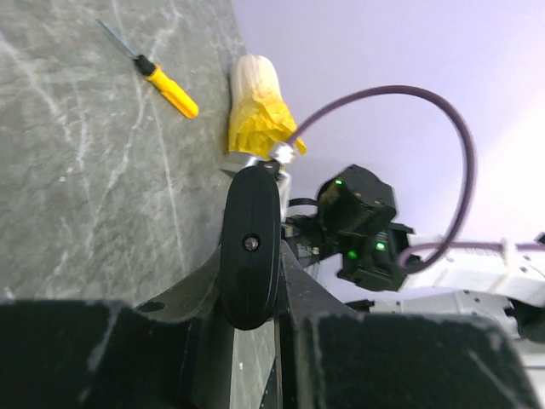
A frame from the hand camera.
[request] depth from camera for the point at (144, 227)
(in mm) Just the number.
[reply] 309
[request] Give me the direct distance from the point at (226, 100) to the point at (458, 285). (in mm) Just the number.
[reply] 423
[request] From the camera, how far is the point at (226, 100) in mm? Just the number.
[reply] 538
